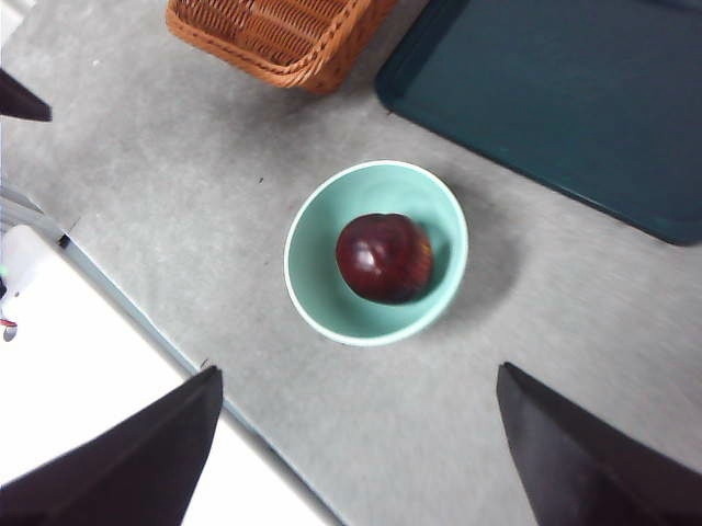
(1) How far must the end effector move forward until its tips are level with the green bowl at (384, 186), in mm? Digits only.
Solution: 226
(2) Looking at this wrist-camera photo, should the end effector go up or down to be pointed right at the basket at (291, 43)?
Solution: up
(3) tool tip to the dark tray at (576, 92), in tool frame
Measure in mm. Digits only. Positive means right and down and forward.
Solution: [+149, -57, +258]
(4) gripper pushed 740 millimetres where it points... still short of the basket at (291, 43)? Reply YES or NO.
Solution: NO.
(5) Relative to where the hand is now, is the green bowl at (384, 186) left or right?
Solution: right
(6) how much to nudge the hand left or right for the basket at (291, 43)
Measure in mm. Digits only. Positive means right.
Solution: -62
